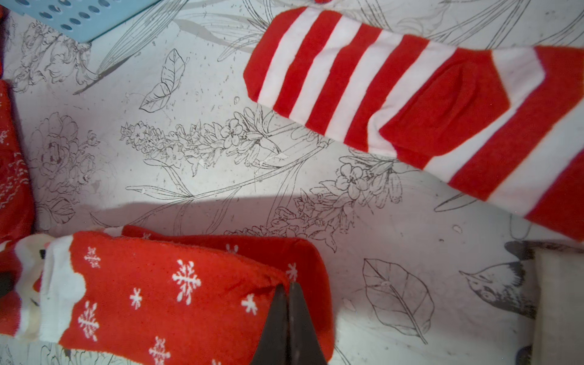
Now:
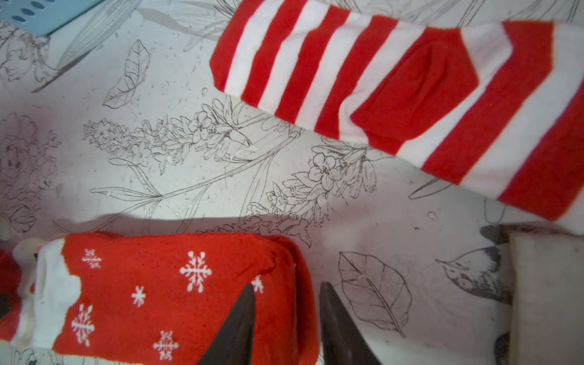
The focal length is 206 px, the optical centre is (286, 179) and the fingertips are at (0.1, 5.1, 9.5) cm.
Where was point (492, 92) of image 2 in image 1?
[523, 115]
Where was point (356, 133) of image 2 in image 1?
[385, 147]
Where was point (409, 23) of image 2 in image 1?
[440, 43]
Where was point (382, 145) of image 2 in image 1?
[410, 159]
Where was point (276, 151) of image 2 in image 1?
[305, 159]
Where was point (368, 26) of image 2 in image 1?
[399, 45]
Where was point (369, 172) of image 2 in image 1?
[395, 184]
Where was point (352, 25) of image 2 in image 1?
[383, 43]
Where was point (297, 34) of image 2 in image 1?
[329, 50]
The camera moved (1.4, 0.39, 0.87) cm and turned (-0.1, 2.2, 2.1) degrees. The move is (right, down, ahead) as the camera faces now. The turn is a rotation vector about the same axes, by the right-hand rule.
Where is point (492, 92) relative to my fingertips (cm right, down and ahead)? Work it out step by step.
In image 1: (523, 115)
Lens distortion: small, but non-square pixels can throw off triangulation
Depth ≈ 9.4 cm
Right of the camera ≈ 9.4 cm
Down from the camera ≈ -3.7 cm
Offset = (right, down, depth) - fingertips = (9.4, -3.7, 9.4) - (0.1, 5.1, 9.5) = (9.3, -8.8, -0.1) cm
Between the fingers? no
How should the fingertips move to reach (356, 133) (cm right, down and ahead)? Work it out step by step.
In image 1: (385, 147)
Lens distortion: small
Corrected for the turn = (385, 147) rotated by (0.1, -2.2, -2.1) degrees = (374, 144)
Parallax in x = 374 - 356 = 18 px
Pixels from centre = 374 - 286 = 88 px
Depth = (focal length · move right - pixels from centre · move ahead) / parallax = (206 · 1.4 - 88 · 0.87) / 18 = (288.4 - 76.56) / 18 = 211.84 / 18 = 11.8 cm
Right of the camera ≈ 4.0 cm
Down from the camera ≈ -2.4 cm
Offset = (right, down, depth) - fingertips = (4.0, -2.4, 11.8) - (0.1, 5.1, 9.5) = (3.9, -7.5, 2.3) cm
Between the fingers? no
